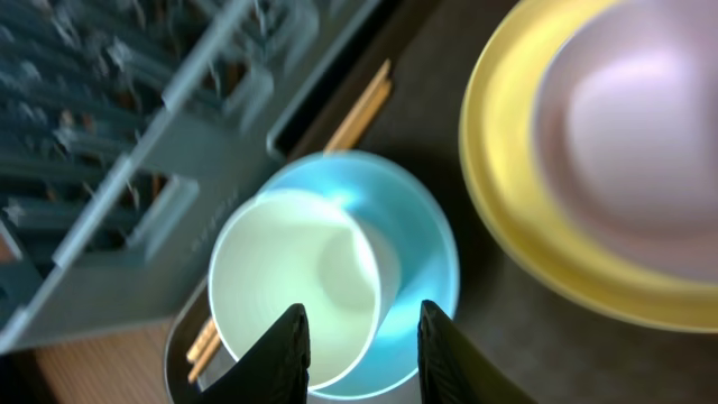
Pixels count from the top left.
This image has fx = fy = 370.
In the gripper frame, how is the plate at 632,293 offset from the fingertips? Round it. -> 13cm to the right / 4cm down / 7cm forward
